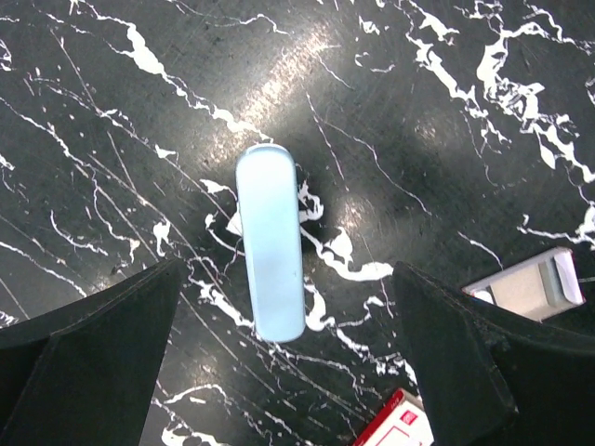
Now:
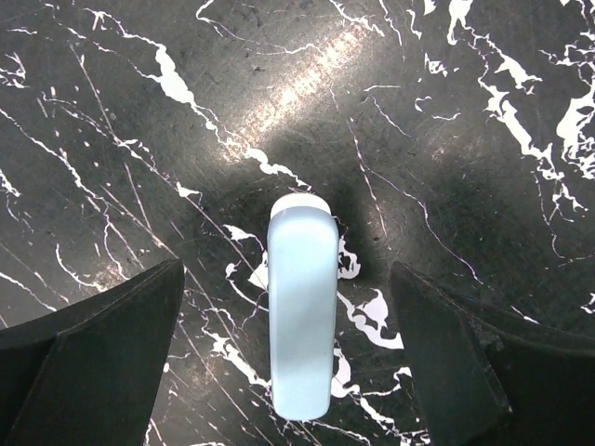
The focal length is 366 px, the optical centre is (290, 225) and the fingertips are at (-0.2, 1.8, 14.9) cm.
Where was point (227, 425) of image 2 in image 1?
[219, 366]
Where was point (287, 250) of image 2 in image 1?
[251, 182]
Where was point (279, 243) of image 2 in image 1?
[243, 176]
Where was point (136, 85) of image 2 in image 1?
[112, 60]
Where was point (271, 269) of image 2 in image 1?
[240, 204]
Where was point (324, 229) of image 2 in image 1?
[283, 160]
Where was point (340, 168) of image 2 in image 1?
[297, 121]
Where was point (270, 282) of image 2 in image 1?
[241, 219]
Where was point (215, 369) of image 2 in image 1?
[203, 314]
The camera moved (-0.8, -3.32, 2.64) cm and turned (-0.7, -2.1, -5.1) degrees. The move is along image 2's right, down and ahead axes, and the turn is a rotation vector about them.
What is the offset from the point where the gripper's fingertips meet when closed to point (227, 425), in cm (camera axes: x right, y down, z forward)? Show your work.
Same point in image 1: (219, 366)
Lens distortion: small
With the camera's turn undone = (219, 366) rotated by (0.7, 2.1, 5.1) degrees = (221, 354)
Shift in y = 354 - 425 = -71 px
Pixels from centre = 354 - 225 = 129 px
Depth = (focal length × move down - pixels from centre × move ahead) / shift = (366 × (-3.32) - 129 × 2.64) / (-71) = (-1215.12 - 340.56) / (-71) = -1555.68 / (-71) = 21.9 cm
Right of the camera = (x - centre x) × depth / focal length = (227 - 290) × 21.9 / 366 = -3.8 cm
Down from the camera = (y - centre y) × depth / focal length = (425 - 225) × 21.9 / 366 = 12.0 cm
Offset = (right, down, depth) - fingertips = (-3.8, 12.0, 21.9) - (-0.2, 1.8, 14.9) = (-3.6, 10.2, 7.0) cm
Between the fingers? no
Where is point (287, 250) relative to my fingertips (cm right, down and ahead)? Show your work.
Same point in image 1: (251, 182)
Lens distortion: small
With the camera's turn undone = (251, 182) rotated by (0.7, 2.1, 5.1) degrees = (269, 175)
Shift in y = 175 - 250 = -75 px
Pixels from centre = 175 - 225 = -50 px
Depth = (focal length × move down - pixels from centre × move ahead) / shift = (366 × (-3.32) - (-50) × 2.64) / (-75) = (-1215.12 - (-132)) / (-75) = -1083.12 / (-75) = 14.4 cm
Right of the camera = (x - centre x) × depth / focal length = (287 - 290) × 14.4 / 366 = -0.1 cm
Down from the camera = (y - centre y) × depth / focal length = (250 - 225) × 14.4 / 366 = 1.0 cm
Offset = (right, down, depth) - fingertips = (-0.1, 1.0, 14.4) - (-0.2, 1.8, 14.9) = (0.1, -0.8, -0.5) cm
Between the fingers? yes
